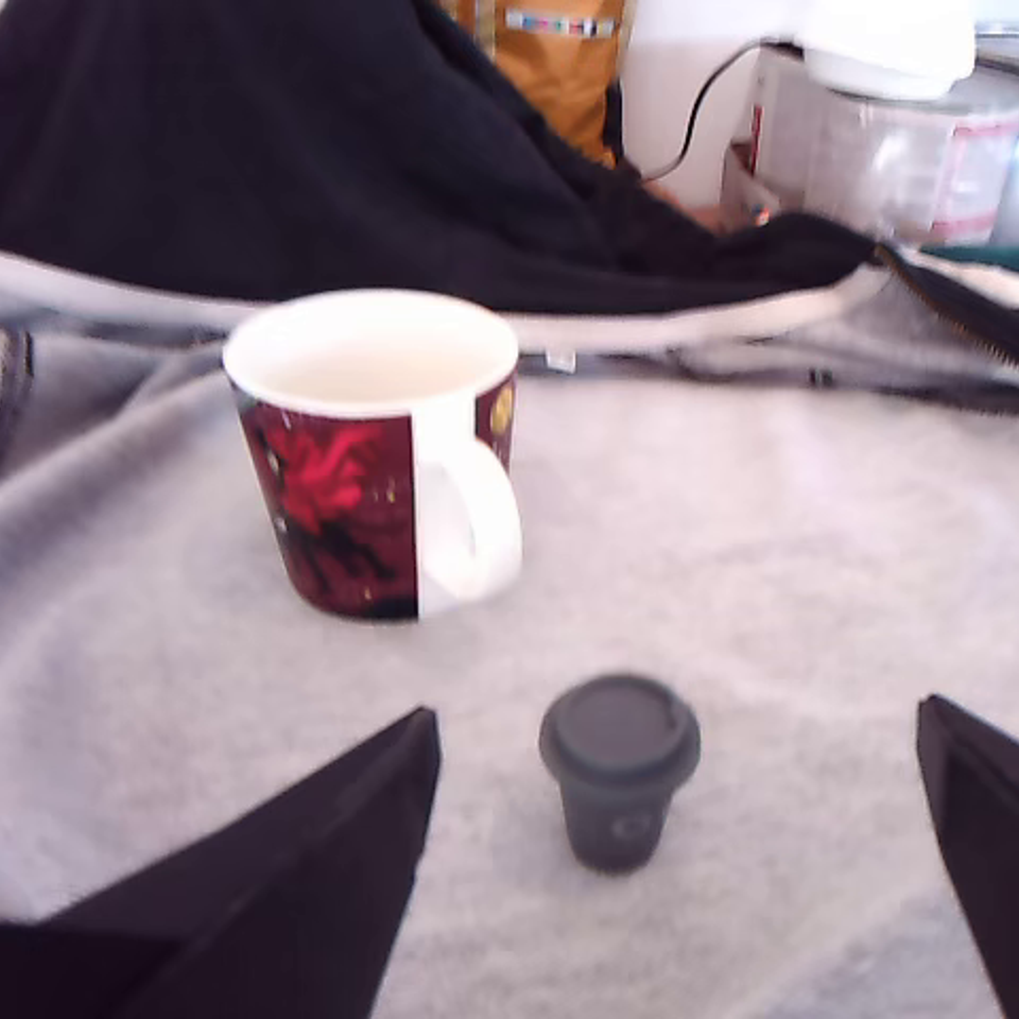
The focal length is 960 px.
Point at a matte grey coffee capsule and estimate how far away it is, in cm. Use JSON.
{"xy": [618, 767], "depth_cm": 21.3}
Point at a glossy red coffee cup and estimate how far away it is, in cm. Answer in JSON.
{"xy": [378, 453], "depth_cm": 24.5}
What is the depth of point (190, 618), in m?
0.295
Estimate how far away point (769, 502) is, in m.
0.378
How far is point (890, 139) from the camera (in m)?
0.452
